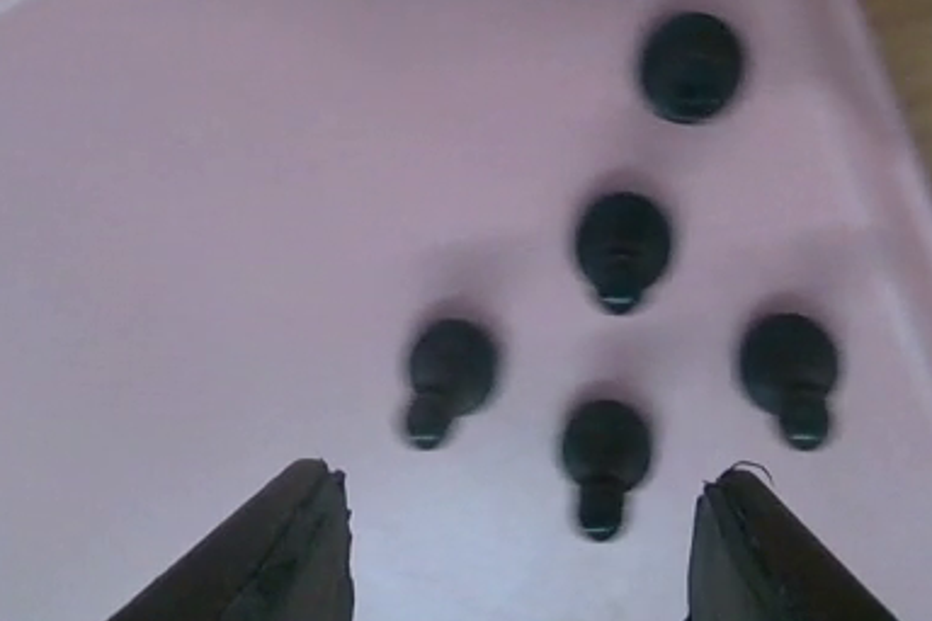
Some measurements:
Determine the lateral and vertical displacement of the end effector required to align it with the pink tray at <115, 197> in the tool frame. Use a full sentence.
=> To aim the arm at the pink tray, jog it 68 mm left and 3 mm up.
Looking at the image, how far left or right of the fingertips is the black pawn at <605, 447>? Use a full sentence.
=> Compared with the fingertips, the black pawn at <605, 447> sits off to the side by 12 mm right.
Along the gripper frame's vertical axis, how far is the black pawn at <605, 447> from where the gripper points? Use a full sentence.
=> In the end effector's frame, the vertical correction needed to align with the black pawn at <605, 447> is 28 mm down.
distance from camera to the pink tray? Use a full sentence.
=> The distance between the lens and the pink tray is 155 mm.
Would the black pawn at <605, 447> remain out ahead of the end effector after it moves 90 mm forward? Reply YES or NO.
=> NO
